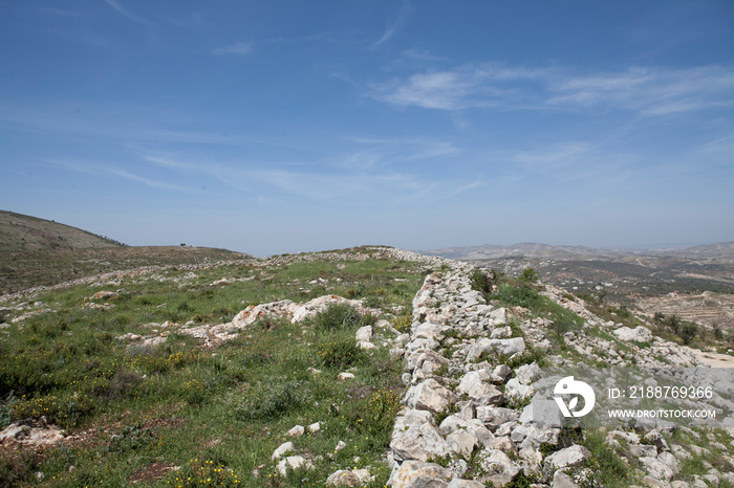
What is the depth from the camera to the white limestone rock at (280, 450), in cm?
522.3
